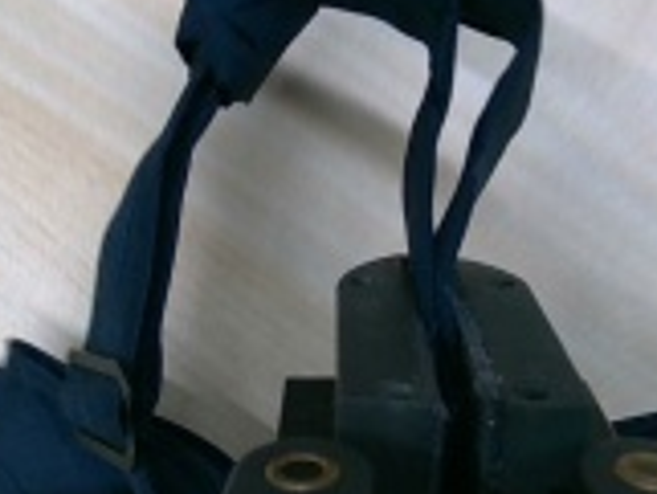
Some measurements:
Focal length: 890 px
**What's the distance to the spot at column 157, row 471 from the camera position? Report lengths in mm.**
114

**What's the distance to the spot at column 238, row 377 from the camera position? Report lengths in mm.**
132

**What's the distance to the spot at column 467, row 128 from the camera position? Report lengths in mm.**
140

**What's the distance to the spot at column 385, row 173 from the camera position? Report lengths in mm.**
138

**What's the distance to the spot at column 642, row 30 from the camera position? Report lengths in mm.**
139

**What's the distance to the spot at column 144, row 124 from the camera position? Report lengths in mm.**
142

